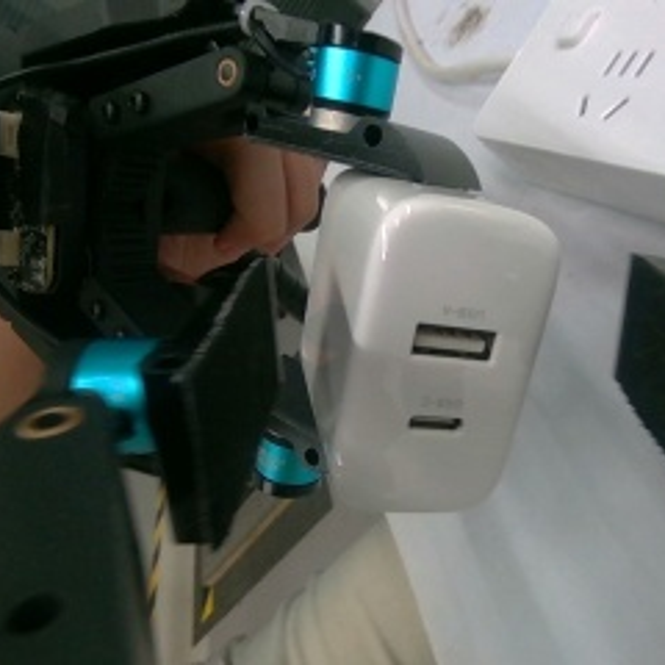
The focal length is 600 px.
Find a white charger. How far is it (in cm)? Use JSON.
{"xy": [436, 261], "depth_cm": 8.0}
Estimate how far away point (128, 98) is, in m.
0.125
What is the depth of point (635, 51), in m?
0.168
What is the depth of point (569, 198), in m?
0.208
